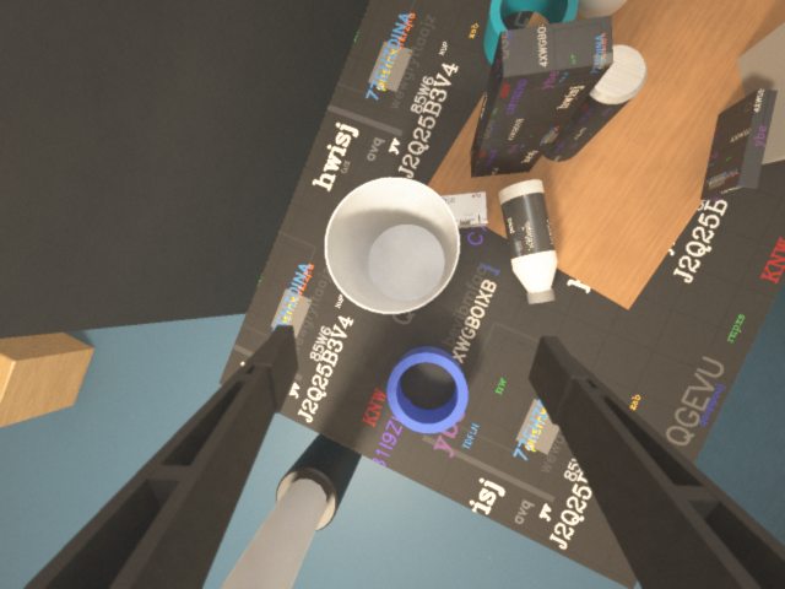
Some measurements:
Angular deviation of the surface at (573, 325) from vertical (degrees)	90
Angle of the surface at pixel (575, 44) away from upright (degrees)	90
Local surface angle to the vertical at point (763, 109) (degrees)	90
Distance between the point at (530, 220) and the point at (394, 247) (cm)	17.4
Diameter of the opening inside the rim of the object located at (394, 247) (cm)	11.9
